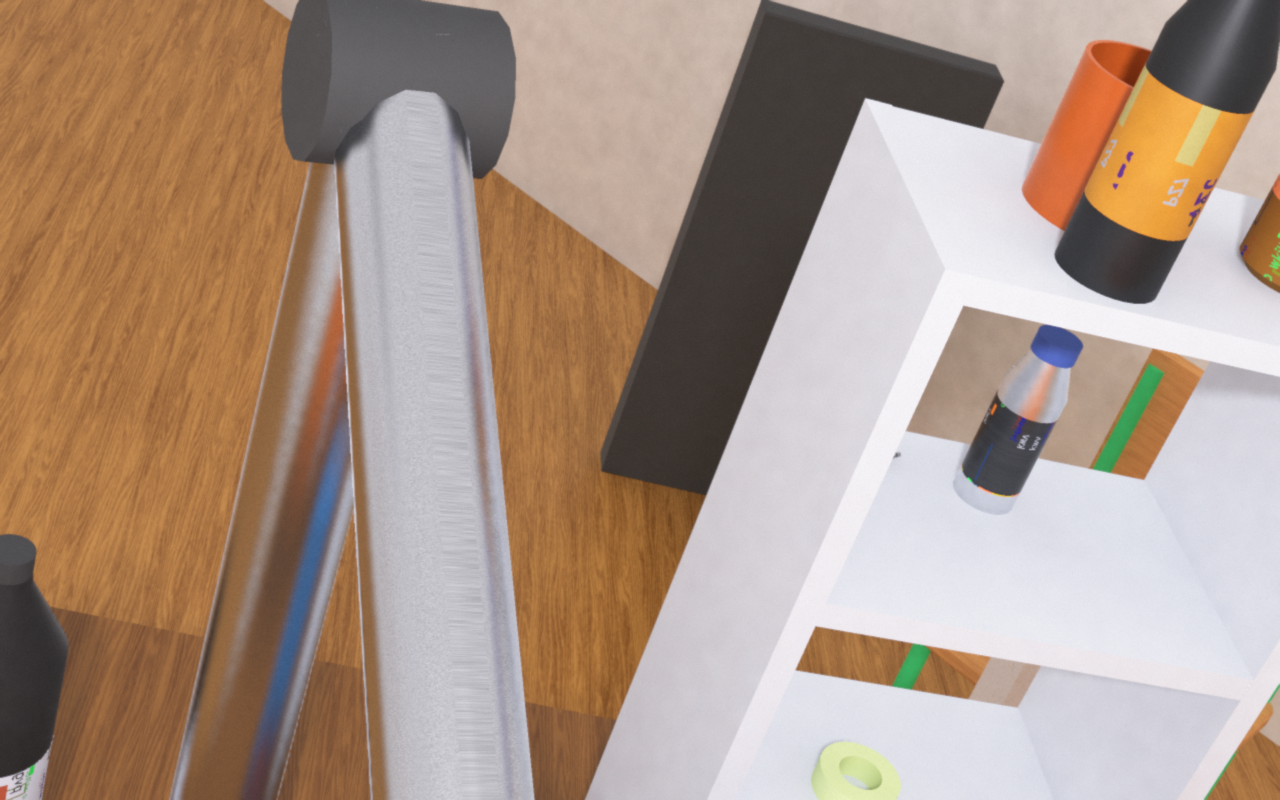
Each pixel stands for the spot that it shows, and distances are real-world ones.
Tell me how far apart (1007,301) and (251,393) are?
8.650 ft

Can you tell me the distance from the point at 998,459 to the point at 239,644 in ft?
1.61

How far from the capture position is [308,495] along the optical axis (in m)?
0.97

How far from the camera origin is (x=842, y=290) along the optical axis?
1.08 metres

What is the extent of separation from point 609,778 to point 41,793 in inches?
16.01

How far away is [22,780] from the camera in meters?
1.19

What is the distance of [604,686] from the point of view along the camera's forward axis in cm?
303.2

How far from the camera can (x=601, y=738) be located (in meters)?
1.61

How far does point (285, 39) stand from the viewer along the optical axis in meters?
4.78

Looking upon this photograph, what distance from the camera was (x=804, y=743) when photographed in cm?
130.1

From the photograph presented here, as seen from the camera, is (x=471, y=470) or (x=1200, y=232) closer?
(x=471, y=470)

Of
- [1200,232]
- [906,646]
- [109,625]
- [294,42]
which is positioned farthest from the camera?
[906,646]

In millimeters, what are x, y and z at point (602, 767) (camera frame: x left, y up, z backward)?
(29, -282, -1392)

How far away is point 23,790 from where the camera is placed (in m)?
1.20

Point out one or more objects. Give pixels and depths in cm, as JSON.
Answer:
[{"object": "bottle", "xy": [1018, 423], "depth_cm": 115.9}]

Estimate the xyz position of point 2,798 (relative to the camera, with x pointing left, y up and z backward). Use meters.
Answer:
(0.416, -0.260, -1.186)

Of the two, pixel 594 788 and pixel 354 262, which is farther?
pixel 594 788

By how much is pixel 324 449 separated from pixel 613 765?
502mm
